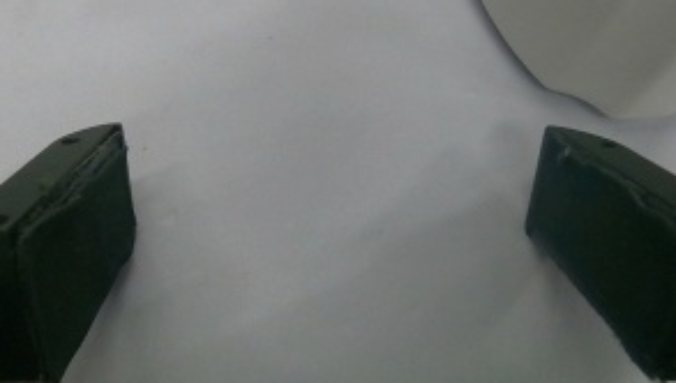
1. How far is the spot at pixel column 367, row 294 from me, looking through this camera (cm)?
10.3 cm.
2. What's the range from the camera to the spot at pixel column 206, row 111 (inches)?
4.5 in.
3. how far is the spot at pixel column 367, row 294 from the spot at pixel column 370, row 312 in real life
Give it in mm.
4 mm.
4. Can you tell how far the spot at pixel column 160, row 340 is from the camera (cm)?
9.7 cm.
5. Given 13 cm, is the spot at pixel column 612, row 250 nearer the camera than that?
Yes.
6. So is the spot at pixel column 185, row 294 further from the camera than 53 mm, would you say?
Yes.
